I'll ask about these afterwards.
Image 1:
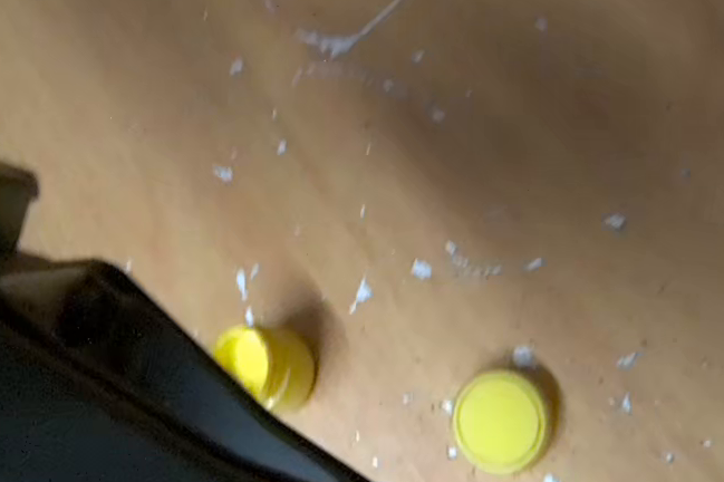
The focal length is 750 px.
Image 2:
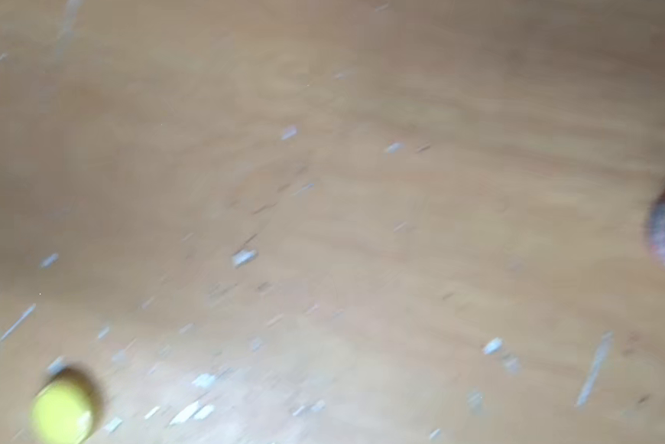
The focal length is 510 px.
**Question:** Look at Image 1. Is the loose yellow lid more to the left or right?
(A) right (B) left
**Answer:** (A) right

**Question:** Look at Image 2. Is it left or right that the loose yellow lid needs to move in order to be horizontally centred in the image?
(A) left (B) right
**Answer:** (B) right

